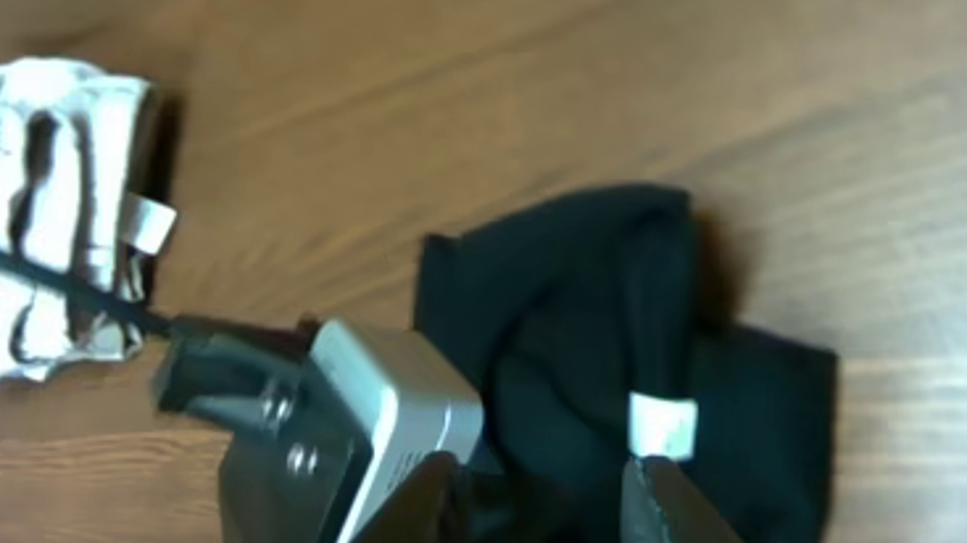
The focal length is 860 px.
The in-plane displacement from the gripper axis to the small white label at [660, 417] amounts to 0.049 m right and 0.172 m down.
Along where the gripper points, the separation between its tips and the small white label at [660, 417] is 0.222 m.
